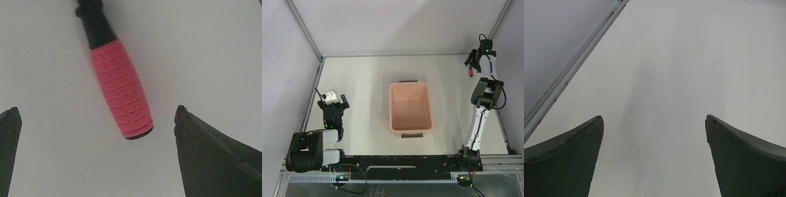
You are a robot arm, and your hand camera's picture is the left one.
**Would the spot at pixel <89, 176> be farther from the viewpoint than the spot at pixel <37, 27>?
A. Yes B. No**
A

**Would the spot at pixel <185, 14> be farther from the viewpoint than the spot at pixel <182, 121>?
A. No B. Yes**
B

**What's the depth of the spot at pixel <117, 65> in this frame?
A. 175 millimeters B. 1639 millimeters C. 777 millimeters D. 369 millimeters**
A

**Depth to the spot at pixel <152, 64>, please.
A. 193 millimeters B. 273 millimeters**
A

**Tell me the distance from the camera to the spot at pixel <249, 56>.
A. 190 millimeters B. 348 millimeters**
A

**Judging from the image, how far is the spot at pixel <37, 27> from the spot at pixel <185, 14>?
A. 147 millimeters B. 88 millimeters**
B

